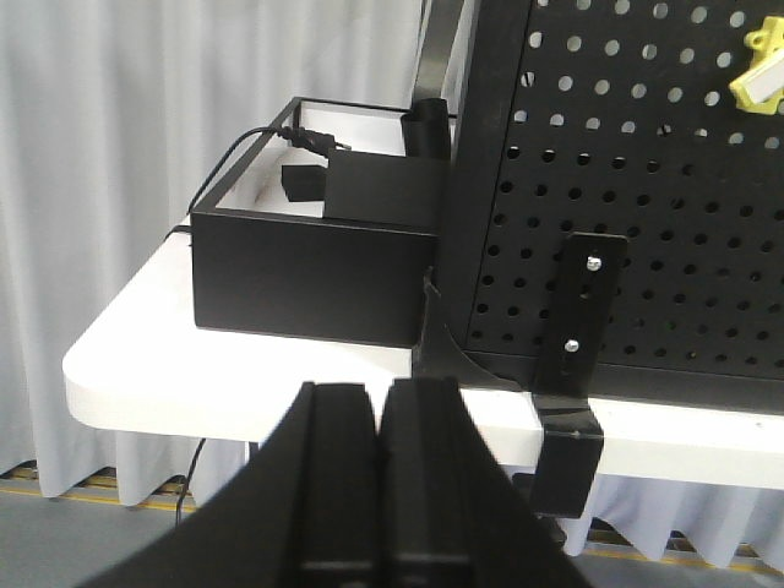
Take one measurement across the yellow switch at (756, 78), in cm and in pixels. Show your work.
True size ≈ 3.2 cm
Edges: (756, 31), (756, 113)
Apparent size = 113 - 31 = 82 px
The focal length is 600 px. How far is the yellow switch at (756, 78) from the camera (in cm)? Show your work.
Distance = focal length · true size / apparent size = 600 · 3.2 / 82 = 23.4 cm
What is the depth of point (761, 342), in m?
0.30
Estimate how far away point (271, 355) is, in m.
0.33
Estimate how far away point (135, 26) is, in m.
0.94
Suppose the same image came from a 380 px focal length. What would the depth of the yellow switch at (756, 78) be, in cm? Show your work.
Distance = focal length · true size / apparent size = 380 · 3.2 / 82 = 14.8 cm
